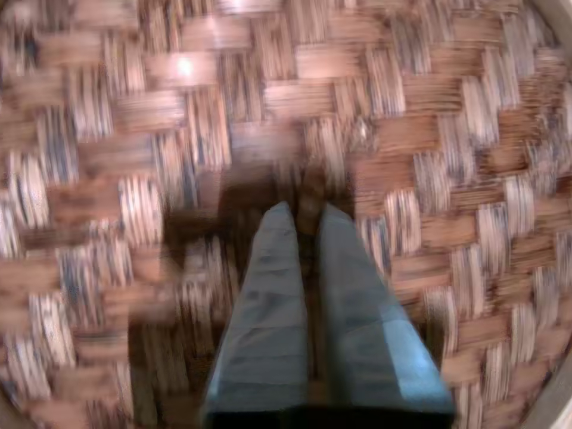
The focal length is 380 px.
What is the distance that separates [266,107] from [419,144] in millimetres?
57

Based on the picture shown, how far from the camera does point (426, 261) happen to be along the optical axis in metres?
0.144

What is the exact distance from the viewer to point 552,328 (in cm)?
16.2

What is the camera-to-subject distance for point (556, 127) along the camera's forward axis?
15.9 centimetres

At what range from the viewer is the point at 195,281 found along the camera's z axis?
0.442 ft

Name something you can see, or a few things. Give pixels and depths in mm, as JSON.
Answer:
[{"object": "lid", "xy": [127, 148], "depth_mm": 130}]

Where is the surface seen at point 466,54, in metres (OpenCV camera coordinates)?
(0.069, -0.062, 0.150)

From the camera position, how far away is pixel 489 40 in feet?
0.504

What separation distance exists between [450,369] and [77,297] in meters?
0.144

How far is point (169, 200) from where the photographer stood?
132mm

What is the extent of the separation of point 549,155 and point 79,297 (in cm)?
18.8

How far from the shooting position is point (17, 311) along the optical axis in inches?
5.17

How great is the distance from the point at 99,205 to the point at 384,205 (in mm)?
100

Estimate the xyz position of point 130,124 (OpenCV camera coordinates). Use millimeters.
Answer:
(-54, -31, 130)

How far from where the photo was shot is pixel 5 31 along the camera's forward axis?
12.8 centimetres
